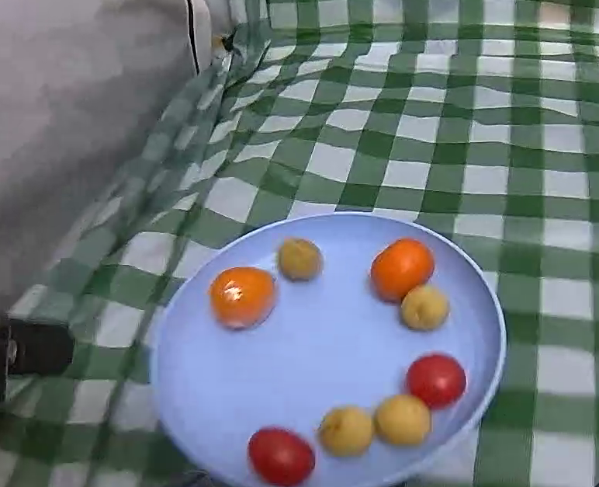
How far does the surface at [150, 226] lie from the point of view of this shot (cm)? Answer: 42.1 centimetres or so.
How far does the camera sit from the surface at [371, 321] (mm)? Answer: The depth is 336 millimetres.
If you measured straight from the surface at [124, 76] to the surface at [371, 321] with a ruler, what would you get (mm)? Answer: Estimated: 318 millimetres.
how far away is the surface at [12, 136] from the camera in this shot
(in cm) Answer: It's about 38.7 centimetres away.
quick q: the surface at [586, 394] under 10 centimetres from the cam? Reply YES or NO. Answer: NO.
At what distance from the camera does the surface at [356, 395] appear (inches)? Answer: About 11.8 inches.
